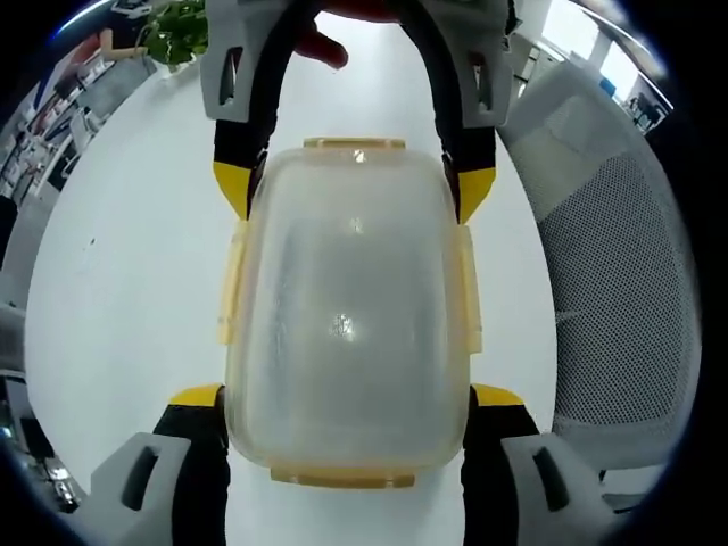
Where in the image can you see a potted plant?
(171, 29)

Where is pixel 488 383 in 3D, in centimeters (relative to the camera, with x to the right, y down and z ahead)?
(10.2, 8.4, 15.2)

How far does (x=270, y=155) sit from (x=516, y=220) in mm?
264

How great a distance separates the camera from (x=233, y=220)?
0.196 metres

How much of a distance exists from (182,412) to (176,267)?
170mm

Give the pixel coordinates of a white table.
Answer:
(126, 283)

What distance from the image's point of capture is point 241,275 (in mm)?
104

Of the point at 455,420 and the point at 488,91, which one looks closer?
the point at 488,91

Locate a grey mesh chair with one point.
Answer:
(619,283)

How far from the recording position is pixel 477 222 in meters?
0.197

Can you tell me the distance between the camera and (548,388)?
14.7 centimetres

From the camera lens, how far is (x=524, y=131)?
0.725ft

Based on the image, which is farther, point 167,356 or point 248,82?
point 167,356

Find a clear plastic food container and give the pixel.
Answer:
(346, 324)

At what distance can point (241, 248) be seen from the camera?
0.109 metres

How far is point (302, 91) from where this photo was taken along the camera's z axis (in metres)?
0.268

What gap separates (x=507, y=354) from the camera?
0.523 ft

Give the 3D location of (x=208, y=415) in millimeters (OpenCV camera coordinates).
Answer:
(-54, 51, 64)

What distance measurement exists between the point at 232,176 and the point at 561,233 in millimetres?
300

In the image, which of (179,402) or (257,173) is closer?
(179,402)

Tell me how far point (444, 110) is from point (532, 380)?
0.209 meters
